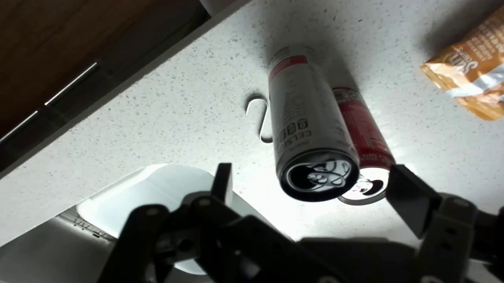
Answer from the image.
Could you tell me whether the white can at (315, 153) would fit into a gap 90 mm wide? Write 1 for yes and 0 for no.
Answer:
1
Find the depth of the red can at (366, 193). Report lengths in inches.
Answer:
10.3 in
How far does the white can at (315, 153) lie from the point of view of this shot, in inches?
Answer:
7.2 in
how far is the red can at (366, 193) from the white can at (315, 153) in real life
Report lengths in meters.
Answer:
0.108 m
